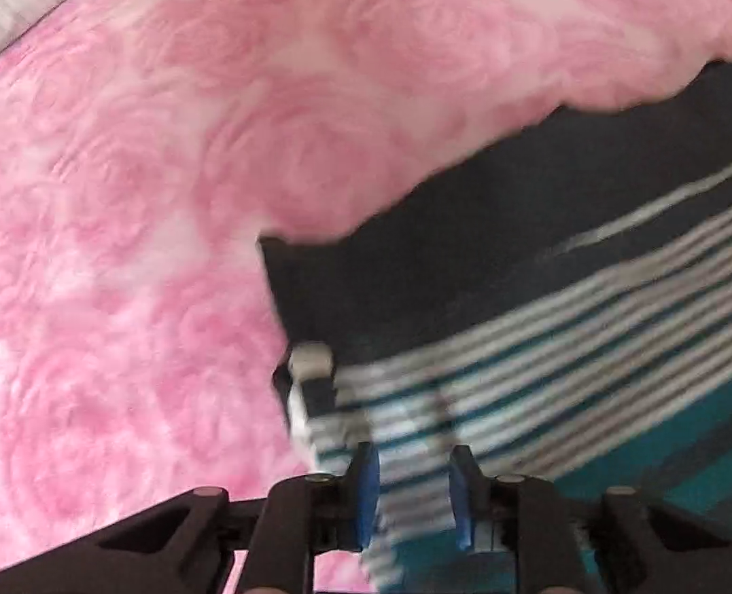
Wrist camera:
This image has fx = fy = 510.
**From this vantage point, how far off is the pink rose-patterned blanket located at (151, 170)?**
26 cm

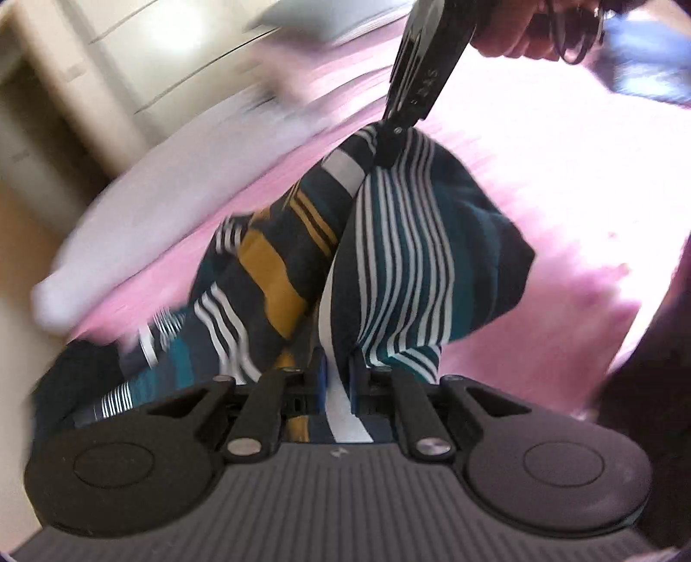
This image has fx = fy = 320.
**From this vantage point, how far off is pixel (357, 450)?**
6 cm

